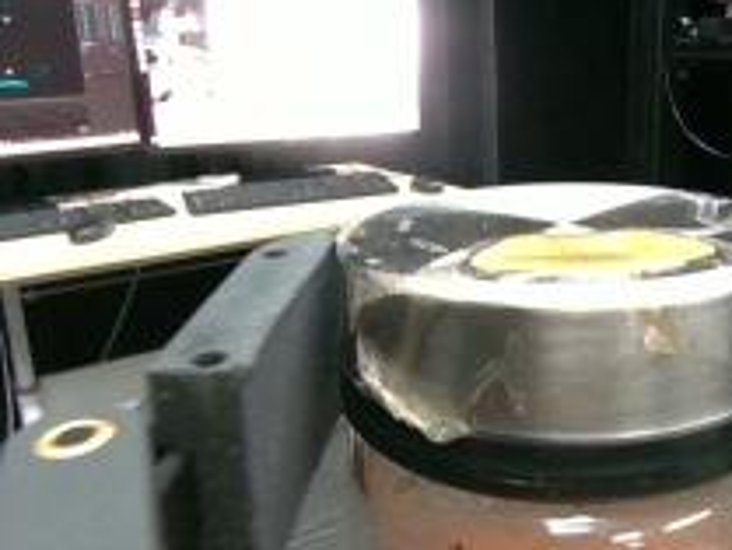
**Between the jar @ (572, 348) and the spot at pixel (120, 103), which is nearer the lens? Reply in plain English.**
Measured from the camera, the closer of the spot at pixel (120, 103) and the jar @ (572, 348) is the jar @ (572, 348).

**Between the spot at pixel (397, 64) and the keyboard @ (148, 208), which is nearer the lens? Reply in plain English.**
Measured from the camera, the closer of the keyboard @ (148, 208) and the spot at pixel (397, 64) is the keyboard @ (148, 208).

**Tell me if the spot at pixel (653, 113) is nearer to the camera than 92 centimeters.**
no

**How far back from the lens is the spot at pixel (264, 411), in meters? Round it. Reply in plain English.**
The spot at pixel (264, 411) sits 0.08 meters from the camera.

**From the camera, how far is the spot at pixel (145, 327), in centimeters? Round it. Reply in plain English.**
Looking through the camera, the spot at pixel (145, 327) is about 170 centimeters away.

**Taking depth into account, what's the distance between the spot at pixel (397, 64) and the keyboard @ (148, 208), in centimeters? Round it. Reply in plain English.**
A string stretched from the spot at pixel (397, 64) to the keyboard @ (148, 208) would measure 81 centimeters.

